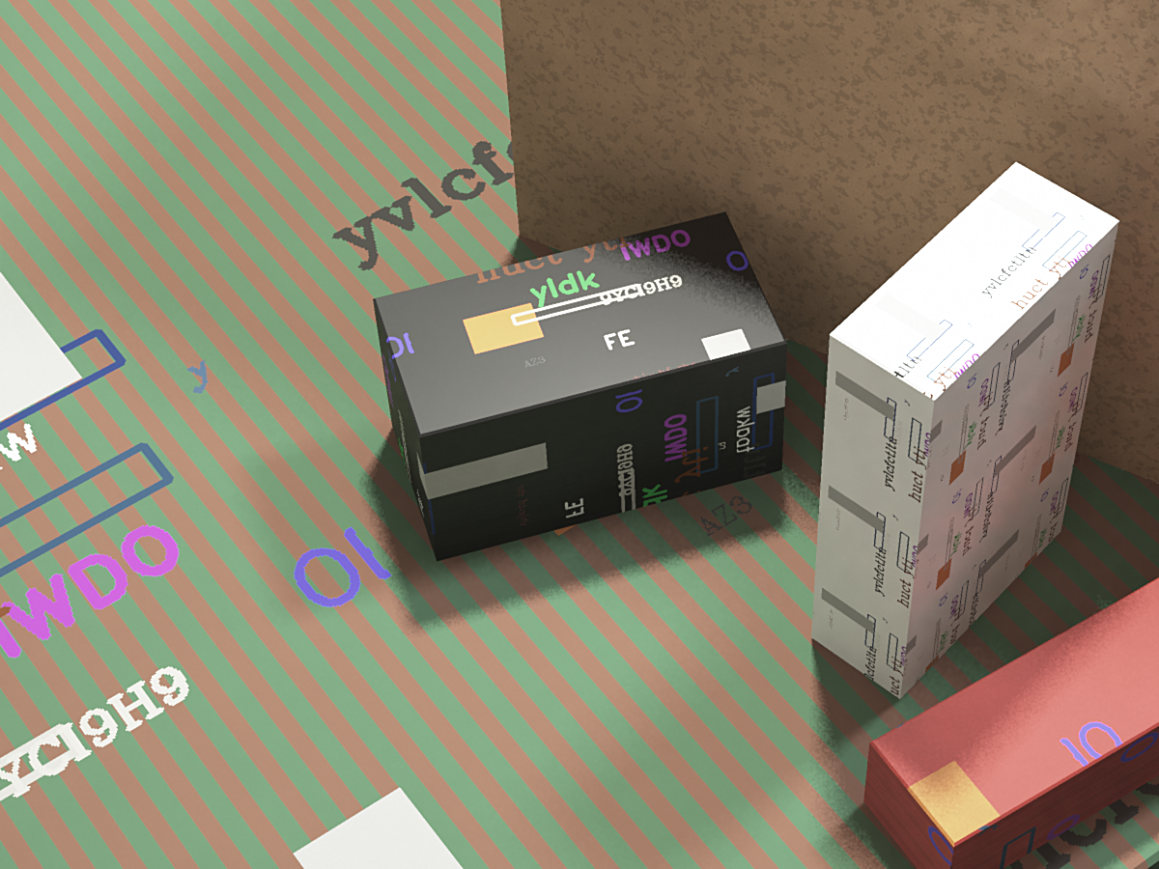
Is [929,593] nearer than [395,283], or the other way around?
[929,593]

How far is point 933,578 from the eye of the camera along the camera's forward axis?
2.629 ft

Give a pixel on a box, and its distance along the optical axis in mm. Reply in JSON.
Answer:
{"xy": [955, 425], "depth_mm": 742}

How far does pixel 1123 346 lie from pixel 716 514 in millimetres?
151

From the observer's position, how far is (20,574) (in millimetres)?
887

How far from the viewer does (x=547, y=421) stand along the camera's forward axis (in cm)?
84.1

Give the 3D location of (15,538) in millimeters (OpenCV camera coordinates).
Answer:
(-198, 37, 897)

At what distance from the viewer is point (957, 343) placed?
2.394ft

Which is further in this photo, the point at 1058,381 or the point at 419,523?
the point at 419,523

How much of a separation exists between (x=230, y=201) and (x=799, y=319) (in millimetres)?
231

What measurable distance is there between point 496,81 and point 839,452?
319mm

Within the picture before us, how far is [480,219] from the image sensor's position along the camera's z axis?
38.71 inches

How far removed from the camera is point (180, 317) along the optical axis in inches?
37.72

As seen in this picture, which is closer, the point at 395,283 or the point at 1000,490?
the point at 1000,490

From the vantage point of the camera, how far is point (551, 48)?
889 millimetres

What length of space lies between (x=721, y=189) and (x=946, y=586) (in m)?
0.171

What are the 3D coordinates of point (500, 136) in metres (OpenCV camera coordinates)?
(-0.031, -0.118, 1.011)

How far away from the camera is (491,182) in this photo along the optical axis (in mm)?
996
